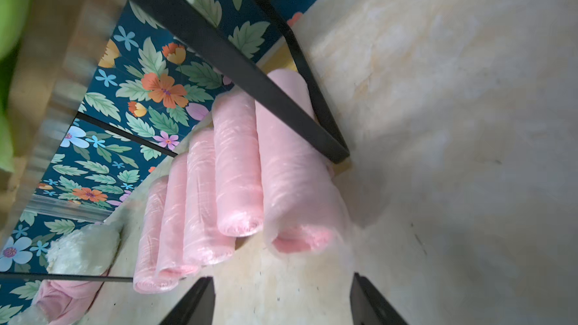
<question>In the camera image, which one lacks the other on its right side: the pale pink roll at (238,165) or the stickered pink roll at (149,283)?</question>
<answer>the pale pink roll</answer>
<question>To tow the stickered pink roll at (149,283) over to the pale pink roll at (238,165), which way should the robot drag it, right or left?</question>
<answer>right</answer>
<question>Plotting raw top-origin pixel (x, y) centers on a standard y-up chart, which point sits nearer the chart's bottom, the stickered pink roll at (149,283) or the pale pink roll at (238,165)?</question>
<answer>the pale pink roll</answer>
